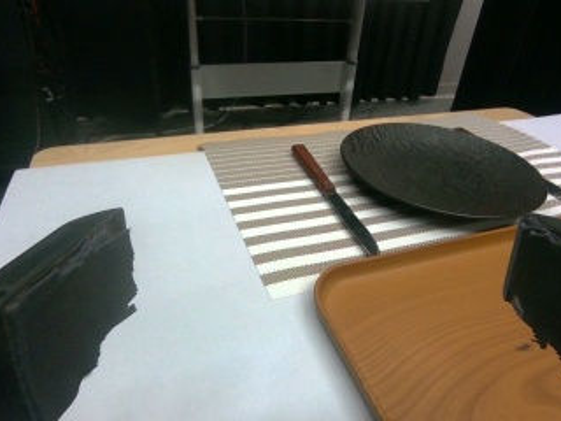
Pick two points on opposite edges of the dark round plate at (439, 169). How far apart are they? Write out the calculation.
Physical span ≈ 20.3 cm
Edges: (340, 148), (545, 193)
Span in the image = sqrt((545 - 340)^2 + (193 - 148)^2) = 210 px
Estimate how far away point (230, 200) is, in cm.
36.1
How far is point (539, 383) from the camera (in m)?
0.22
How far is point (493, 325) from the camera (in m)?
0.25
